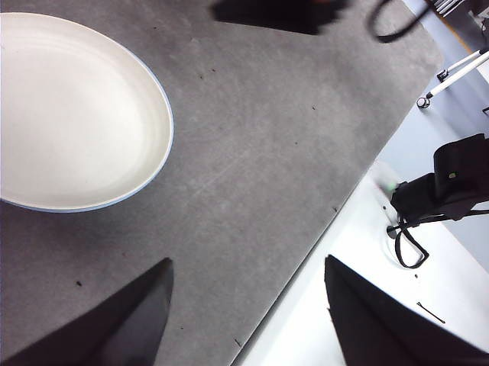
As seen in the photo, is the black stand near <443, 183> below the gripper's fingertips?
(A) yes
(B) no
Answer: (B) no
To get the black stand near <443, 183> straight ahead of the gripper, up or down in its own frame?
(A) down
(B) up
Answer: (A) down
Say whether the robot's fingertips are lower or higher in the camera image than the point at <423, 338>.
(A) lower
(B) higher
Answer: (B) higher
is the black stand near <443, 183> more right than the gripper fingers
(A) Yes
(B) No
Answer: (A) Yes
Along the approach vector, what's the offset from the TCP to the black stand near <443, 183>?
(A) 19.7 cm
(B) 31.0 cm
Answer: (B) 31.0 cm
